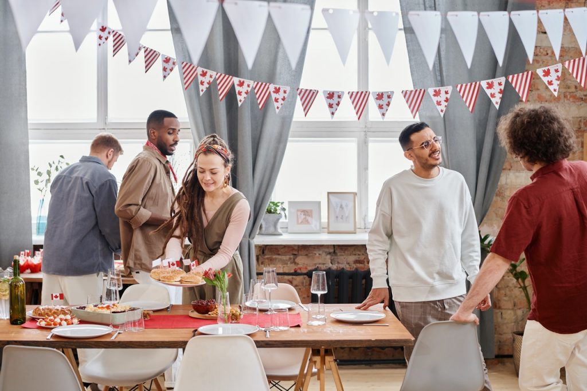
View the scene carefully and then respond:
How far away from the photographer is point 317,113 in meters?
4.61

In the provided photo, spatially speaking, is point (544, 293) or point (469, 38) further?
point (469, 38)

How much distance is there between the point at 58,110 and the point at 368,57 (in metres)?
2.47

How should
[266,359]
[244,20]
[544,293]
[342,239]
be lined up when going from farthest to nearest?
[342,239] → [244,20] → [266,359] → [544,293]

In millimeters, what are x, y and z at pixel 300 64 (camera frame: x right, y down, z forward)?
(53, -964, 4344)

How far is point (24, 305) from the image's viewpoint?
2.53 metres

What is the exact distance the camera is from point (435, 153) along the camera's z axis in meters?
2.77

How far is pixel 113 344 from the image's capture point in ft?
7.33

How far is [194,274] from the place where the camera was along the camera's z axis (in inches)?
101

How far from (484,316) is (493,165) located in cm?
112

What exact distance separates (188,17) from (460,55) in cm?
207

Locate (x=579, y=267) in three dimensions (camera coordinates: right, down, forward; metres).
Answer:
(1.02, 0.26, 2.10)

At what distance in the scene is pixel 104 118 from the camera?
15.0ft

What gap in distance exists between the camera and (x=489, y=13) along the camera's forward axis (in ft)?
12.2

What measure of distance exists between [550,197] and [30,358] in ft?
6.27

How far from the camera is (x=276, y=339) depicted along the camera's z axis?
225 centimetres

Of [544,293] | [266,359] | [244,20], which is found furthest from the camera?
[244,20]

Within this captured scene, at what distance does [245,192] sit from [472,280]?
77.3 inches

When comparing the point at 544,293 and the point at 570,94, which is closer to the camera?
the point at 544,293

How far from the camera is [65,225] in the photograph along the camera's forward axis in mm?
3508

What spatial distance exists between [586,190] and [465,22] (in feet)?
6.29

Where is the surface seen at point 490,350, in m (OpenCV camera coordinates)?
(1.44, 1.13, 4.30)
